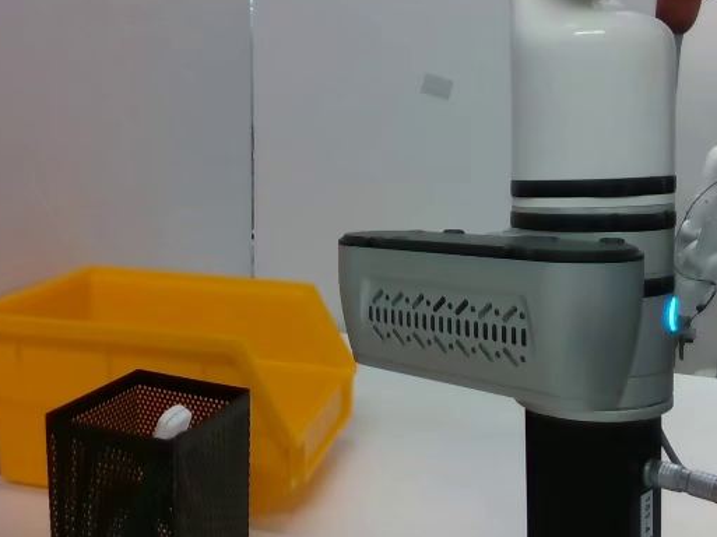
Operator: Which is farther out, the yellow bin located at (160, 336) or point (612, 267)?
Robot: the yellow bin located at (160, 336)
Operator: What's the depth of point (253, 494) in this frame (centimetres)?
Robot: approx. 52.5 centimetres
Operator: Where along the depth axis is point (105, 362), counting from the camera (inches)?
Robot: approx. 20.6 inches
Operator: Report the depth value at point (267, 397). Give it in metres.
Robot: approx. 0.497 metres
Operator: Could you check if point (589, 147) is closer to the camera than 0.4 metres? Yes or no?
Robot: yes
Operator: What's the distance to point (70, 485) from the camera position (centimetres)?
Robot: approx. 41.0 centimetres
